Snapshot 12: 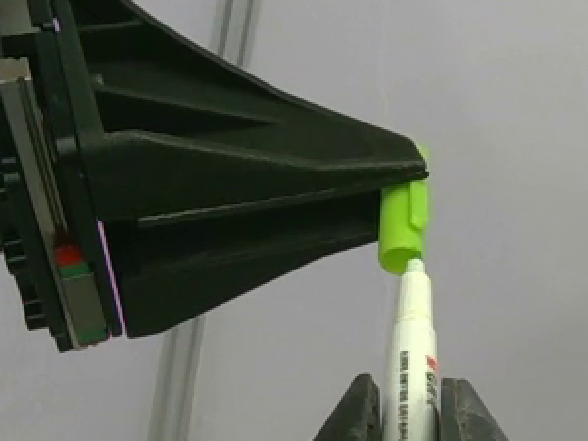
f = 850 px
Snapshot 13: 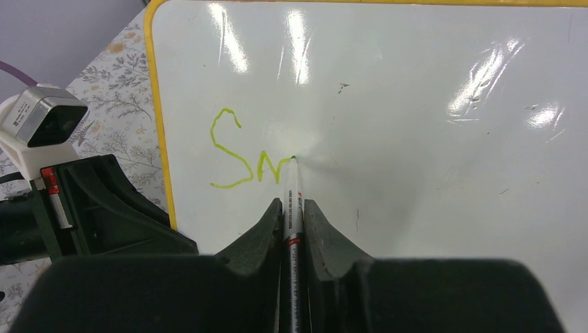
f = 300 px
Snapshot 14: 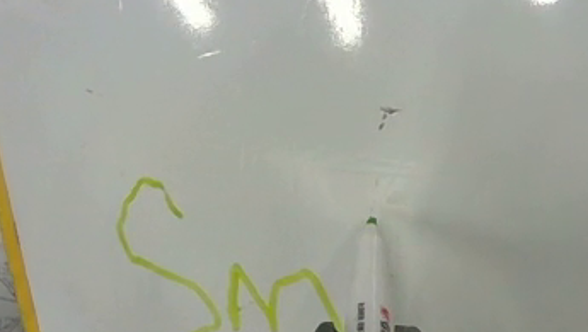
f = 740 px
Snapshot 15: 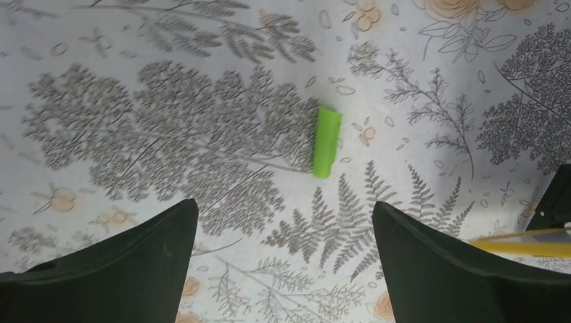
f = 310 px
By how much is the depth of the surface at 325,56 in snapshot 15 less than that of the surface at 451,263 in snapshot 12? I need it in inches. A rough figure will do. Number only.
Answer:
24
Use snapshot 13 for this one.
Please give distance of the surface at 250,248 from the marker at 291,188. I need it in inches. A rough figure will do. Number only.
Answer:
2
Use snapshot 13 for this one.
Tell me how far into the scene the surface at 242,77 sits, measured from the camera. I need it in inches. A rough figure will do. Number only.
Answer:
7
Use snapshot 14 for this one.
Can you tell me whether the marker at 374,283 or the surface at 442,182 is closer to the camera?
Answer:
marker at 374,283
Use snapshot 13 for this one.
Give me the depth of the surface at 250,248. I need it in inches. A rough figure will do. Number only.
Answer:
3
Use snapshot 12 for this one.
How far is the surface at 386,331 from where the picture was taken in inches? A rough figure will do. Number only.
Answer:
32
